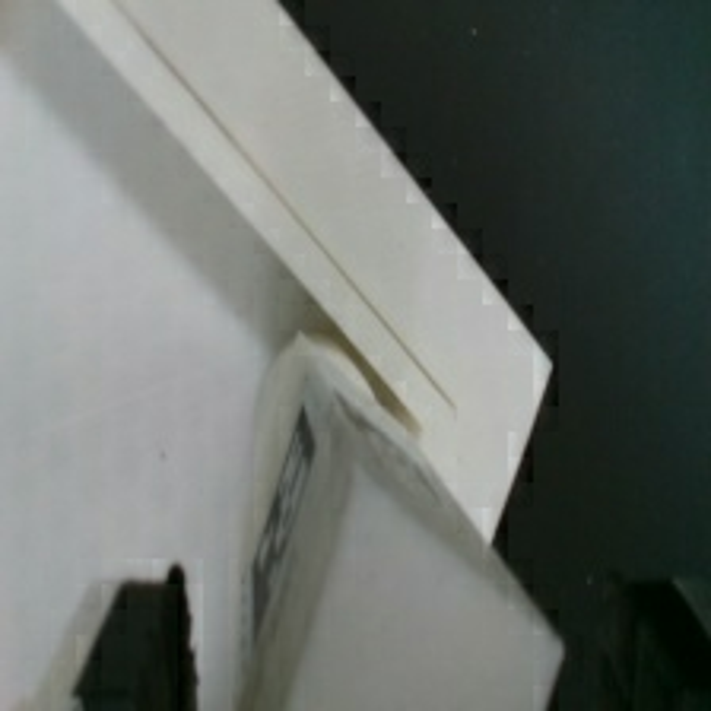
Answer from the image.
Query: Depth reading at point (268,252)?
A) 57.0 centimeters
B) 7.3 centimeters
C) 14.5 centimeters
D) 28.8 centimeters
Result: C
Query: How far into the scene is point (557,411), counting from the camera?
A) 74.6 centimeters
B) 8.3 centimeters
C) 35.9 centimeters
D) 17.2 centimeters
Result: D
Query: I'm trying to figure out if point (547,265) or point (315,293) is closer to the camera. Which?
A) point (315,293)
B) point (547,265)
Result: A
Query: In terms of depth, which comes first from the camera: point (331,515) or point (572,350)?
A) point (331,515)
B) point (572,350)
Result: A
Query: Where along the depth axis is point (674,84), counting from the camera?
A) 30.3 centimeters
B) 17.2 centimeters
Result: B
